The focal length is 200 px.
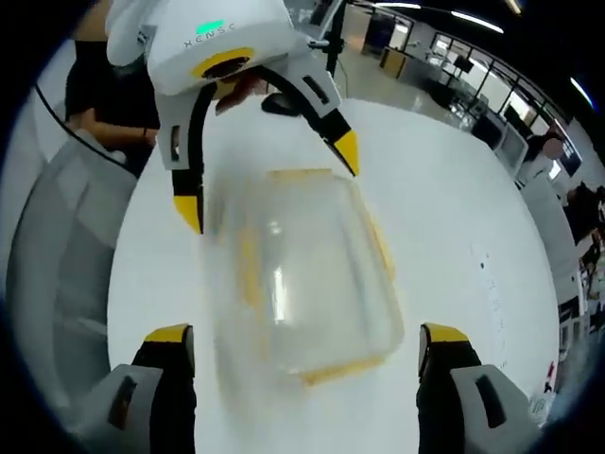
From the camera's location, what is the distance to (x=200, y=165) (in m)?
0.134

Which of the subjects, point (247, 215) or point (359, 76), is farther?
point (359, 76)

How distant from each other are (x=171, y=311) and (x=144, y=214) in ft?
0.512

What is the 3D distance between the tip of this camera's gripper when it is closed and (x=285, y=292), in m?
0.084

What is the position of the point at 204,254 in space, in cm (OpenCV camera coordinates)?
(-11.8, 2.6, 21.3)

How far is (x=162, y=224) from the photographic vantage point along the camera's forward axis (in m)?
0.223

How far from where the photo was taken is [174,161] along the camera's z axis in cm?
12.0

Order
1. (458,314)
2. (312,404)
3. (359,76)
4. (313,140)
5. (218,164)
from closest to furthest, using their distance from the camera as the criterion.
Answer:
(312,404) → (458,314) → (218,164) → (313,140) → (359,76)

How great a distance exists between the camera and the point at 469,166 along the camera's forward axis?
0.403 metres

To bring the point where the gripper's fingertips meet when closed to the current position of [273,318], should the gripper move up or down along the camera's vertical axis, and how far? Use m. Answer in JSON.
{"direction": "down", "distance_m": 0.032}

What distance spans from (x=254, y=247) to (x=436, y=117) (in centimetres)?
361.8

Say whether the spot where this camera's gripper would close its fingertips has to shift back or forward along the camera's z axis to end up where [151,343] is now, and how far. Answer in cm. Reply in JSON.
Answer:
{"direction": "back", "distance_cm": 6.6}

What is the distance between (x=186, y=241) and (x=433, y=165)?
0.477 m

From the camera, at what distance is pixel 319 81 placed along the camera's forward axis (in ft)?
0.356

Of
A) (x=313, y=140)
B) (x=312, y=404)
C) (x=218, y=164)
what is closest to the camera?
(x=312, y=404)

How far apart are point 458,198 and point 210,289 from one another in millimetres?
459

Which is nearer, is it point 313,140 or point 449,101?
point 313,140

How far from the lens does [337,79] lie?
2245mm

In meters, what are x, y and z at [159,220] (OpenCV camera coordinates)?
(-0.204, -0.017, 0.226)

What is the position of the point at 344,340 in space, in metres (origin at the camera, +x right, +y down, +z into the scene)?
(0.041, 0.112, 0.186)

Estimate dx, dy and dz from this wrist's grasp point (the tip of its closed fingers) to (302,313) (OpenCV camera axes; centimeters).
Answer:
(-1.5, 2.8, 6.8)

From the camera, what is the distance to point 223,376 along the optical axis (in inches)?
5.99

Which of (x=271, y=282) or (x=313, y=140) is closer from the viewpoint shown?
(x=271, y=282)

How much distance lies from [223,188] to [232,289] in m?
0.143

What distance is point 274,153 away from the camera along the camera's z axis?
305 mm

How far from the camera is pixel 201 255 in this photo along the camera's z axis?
212 millimetres

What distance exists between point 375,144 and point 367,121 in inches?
3.81
